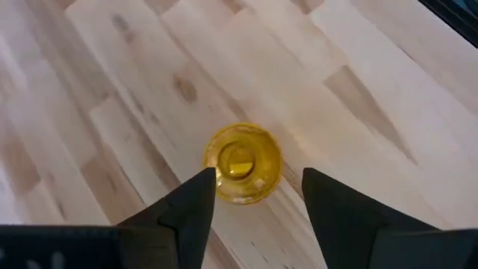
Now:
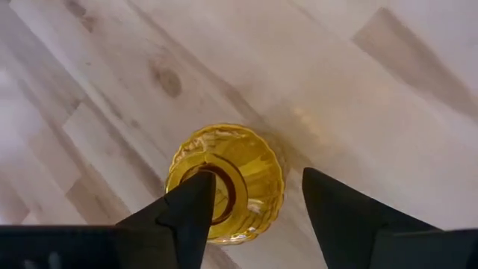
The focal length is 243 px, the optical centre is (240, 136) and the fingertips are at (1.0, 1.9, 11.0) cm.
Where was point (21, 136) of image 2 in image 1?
[49, 115]
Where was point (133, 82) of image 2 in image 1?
[157, 86]
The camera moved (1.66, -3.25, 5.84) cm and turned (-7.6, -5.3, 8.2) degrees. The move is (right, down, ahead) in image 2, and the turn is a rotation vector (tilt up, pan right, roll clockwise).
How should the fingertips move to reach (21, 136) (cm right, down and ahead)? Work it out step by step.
Match in image 1: (49, 115)
Lens distortion: small
With the camera's turn undone = (49, 115) rotated by (7.6, 5.3, -8.2) degrees = (78, 109)
Disparity in x = 78 - 21 = 57 px
Pixels from centre = 78 - 240 = -162 px
Depth = (focal length × move right - pixels from centre × move ahead) / disparity = (243 × 1.66 - (-162) × 5.84) / 57 = (403.38 - (-946.08)) / 57 = 1349.46 / 57 = 23.7 cm
Right of the camera ≈ -21.7 cm
Down from the camera ≈ 0.0 cm
From the fingertips = (right, down, depth) - fingertips = (-21.7, 0.0, 23.7) - (1.0, 1.9, 11.0) = (-22.7, -1.9, 12.7) cm
Is that point where the fingertips would close? no
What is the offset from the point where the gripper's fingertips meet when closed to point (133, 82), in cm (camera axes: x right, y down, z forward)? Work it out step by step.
Match in image 1: (157, 86)
Lens distortion: small
With the camera's turn undone = (157, 86) rotated by (7.6, 5.3, -8.2) degrees = (171, 64)
Disparity in x = 171 - 133 = 38 px
Pixels from centre = 171 - 240 = -69 px
Depth = (focal length × move right - pixels from centre × move ahead) / disparity = (243 × 1.66 - (-69) × 5.84) / 38 = (403.38 - (-402.96)) / 38 = 806.34 / 38 = 21.2 cm
Right of the camera = (x - centre x) × depth / focal length = (133 - 240) × 21.2 / 243 = -9.3 cm
Down from the camera = (y - centre y) × depth / focal length = (82 - 136) × 21.2 / 243 = -4.7 cm
From the fingertips = (right, down, depth) - fingertips = (-9.3, -4.7, 21.2) - (1.0, 1.9, 11.0) = (-10.3, -6.6, 10.2) cm
Is that point where the fingertips would close? no
